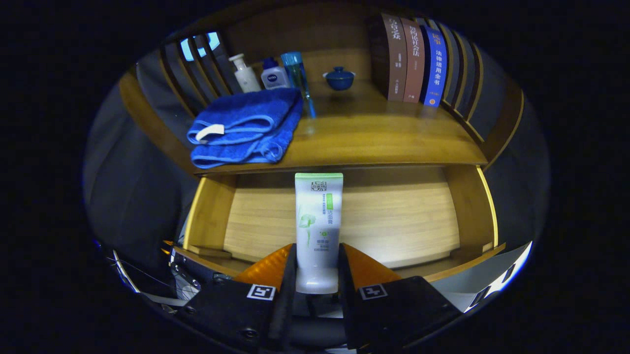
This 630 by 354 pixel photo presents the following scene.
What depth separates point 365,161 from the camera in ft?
0.631

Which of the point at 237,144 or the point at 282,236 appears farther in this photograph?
the point at 282,236

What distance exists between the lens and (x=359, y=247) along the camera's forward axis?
242 millimetres

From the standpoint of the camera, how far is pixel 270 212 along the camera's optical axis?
29.8 centimetres

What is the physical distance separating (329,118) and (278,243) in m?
0.269

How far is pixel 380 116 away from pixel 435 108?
0.158 m

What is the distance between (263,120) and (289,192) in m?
0.169

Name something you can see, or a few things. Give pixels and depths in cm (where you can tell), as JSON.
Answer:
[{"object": "tall clear blue bottle", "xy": [298, 80]}, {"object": "blue lidded cup", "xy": [339, 77], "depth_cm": 26.5}, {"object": "wooden countertop", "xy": [374, 137], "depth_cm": 21.5}, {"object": "white pump bottle", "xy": [244, 72], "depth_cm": 24.0}, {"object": "pulled-open wooden drawer", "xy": [393, 217], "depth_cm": 25.5}, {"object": "small blue-capped bottle", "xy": [273, 75], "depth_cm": 26.9}]

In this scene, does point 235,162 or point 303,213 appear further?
point 235,162

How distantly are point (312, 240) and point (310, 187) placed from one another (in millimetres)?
49

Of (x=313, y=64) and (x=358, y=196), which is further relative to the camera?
(x=313, y=64)

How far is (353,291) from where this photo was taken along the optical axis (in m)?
0.063

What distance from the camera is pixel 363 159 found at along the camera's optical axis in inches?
7.68

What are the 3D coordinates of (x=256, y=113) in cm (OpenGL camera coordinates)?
(-8.6, 11.1, -19.1)

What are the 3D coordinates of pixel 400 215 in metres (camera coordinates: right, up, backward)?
(0.143, -0.065, -0.253)

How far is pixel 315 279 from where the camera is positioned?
0.358 ft

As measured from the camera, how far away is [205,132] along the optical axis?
0.186 metres

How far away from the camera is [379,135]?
8.50 inches
